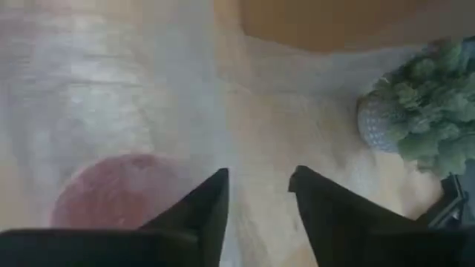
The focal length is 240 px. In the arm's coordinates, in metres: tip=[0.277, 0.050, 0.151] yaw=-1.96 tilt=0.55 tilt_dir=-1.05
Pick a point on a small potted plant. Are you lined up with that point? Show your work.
Small potted plant: at (416, 111)
Going straight down, the gripper lands at: (195, 160)
Error right in the image: about 0.226 m
Error up in the image: about 0.054 m
Image right, in the arm's axes = (cos(yaw), sin(yaw)) = (cos(-1.96), sin(-1.96)) = (-0.379, -0.925)
Image up, in the arm's axes = (-sin(yaw), cos(yaw)) = (0.925, -0.379)
Move = error right * image right + error up * image up = 0.226 * (-0.379, -0.925) + 0.054 * (0.925, -0.379) = (-0.036, -0.230) m
Goal = tip + move = (0.277, 0.050) + (-0.036, -0.230) = (0.241, -0.180) m
Distance to move = sqrt((-0.036)^2 + (-0.230)^2) = 0.233 m
Lined up (within 0.02 m)? 0.233 >= 0.02, so no
